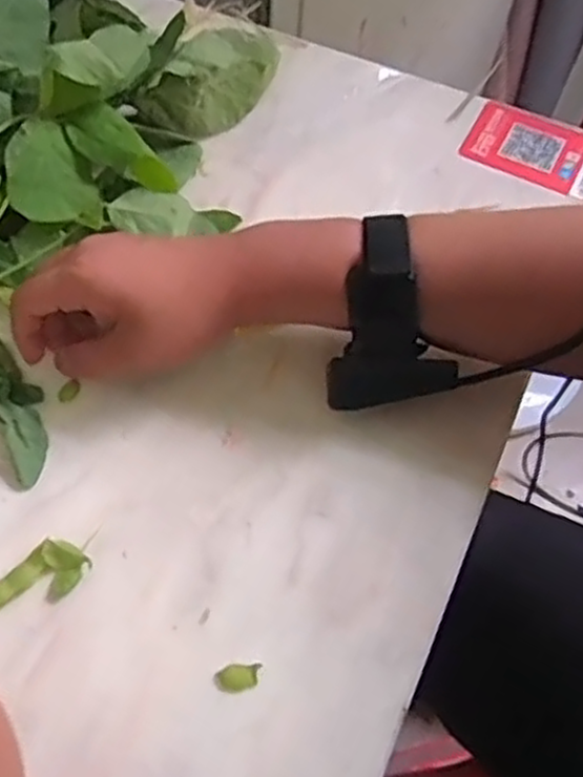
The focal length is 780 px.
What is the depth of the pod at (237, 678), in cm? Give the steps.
Endpoints: (213, 678), (258, 677)
True span ≈ 2.2 cm
Span in the image = √((258 − 213)² + (678 − 677)²) = 45 px
Distance from the camera = focal length × true span / span in the image = 780 × 2.2 / 45 = 38.1 cm
